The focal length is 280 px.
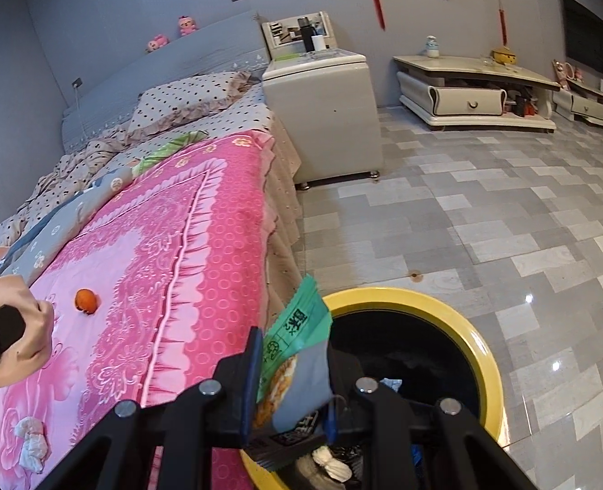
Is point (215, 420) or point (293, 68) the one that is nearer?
point (215, 420)

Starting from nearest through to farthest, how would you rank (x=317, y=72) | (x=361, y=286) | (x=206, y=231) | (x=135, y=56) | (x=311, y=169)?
(x=206, y=231) < (x=361, y=286) < (x=317, y=72) < (x=311, y=169) < (x=135, y=56)

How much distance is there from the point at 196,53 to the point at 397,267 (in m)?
1.900

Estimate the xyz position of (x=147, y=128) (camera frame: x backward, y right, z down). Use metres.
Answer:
(-1.408, -0.928, -0.736)

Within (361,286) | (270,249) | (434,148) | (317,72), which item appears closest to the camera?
(270,249)

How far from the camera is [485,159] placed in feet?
4.190

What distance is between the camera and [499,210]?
3.229ft

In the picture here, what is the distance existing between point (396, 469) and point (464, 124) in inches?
79.79

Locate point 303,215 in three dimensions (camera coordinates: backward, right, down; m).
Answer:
(-1.229, 0.009, -0.131)

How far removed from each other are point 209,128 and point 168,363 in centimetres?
108.0

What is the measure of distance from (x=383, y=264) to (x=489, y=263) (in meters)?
0.397

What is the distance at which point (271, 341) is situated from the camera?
0.362 ft

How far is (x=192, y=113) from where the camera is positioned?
4.521 ft

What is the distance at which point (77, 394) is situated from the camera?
22.5 cm

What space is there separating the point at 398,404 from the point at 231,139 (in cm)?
72.3

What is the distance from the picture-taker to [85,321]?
341 millimetres

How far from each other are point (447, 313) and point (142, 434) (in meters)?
0.302

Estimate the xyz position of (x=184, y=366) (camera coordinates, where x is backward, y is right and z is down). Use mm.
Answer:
(-244, -118, 122)

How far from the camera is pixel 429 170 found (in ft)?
4.220

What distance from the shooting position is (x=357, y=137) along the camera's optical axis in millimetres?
1172

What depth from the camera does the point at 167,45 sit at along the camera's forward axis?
1535 millimetres

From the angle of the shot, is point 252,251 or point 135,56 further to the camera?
point 135,56
